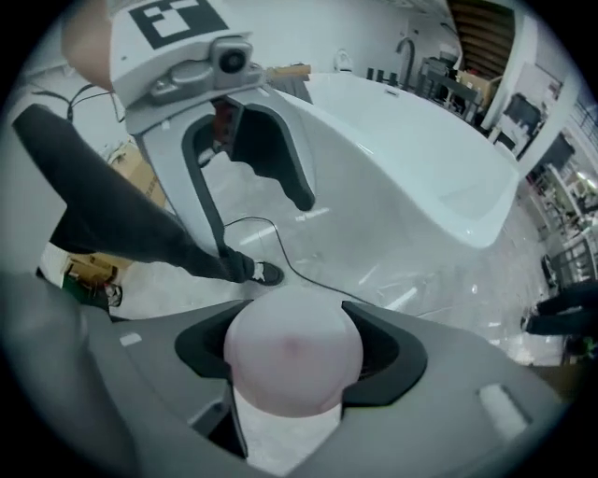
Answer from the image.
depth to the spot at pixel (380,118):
0.61 meters.
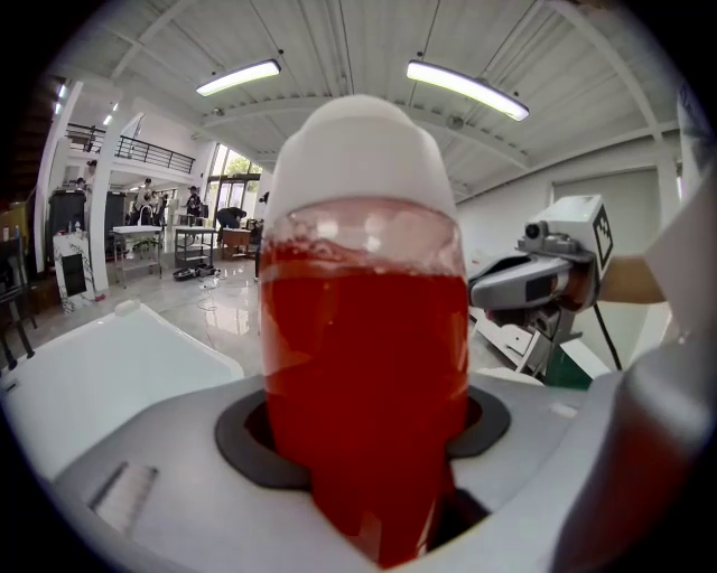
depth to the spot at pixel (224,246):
3.28 meters.
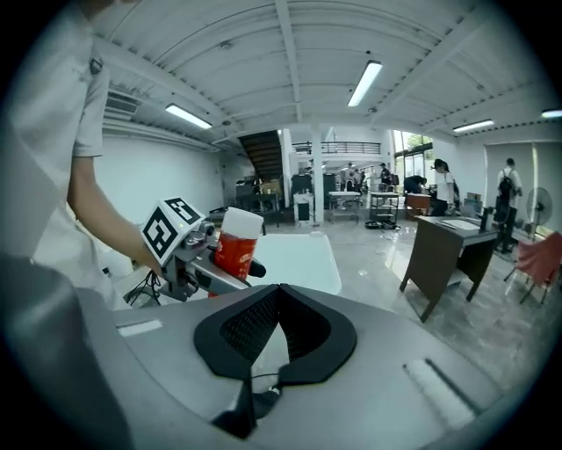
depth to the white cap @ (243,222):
0.17 meters.
